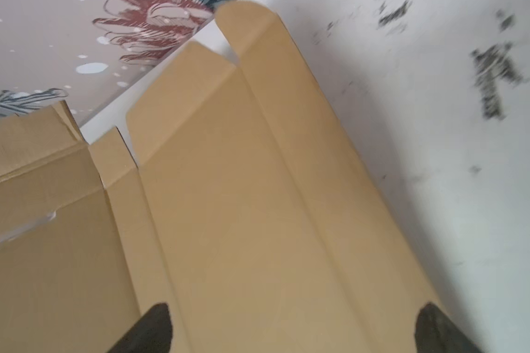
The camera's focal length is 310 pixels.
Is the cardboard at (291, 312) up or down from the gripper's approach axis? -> Down
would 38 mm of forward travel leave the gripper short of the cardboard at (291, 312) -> Yep
